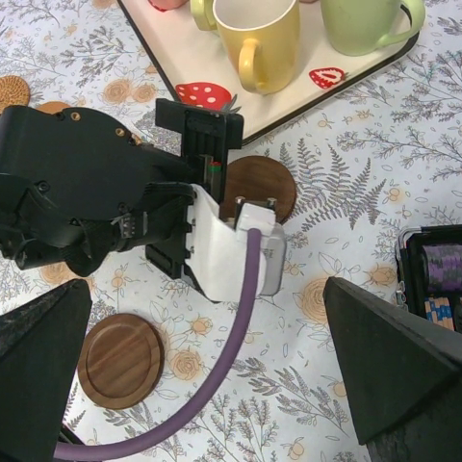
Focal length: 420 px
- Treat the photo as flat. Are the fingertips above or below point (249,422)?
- Above
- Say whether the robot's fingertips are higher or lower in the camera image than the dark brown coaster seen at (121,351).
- Higher
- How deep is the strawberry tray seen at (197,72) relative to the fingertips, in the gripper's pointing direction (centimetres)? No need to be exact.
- 40 centimetres
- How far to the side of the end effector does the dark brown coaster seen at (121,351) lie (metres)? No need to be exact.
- Left by 0.08 metres
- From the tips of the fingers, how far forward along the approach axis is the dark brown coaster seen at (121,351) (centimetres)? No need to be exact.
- 9 centimetres
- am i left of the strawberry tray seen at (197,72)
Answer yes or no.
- No
